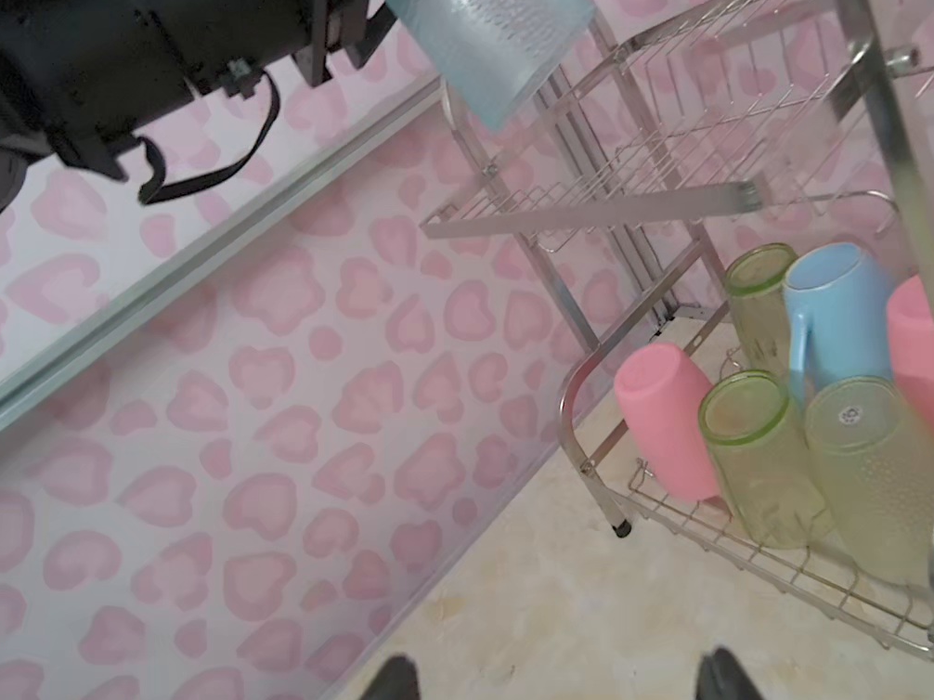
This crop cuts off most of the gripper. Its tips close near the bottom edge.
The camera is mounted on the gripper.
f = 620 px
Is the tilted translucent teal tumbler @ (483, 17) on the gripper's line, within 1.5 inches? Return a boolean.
false

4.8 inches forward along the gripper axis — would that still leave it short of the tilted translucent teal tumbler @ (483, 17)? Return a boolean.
true

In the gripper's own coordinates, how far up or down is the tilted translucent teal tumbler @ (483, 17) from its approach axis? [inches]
up 3.2

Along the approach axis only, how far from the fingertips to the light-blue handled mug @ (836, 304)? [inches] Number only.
12.9

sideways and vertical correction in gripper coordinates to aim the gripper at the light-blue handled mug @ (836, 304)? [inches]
right 7.9, down 3.5

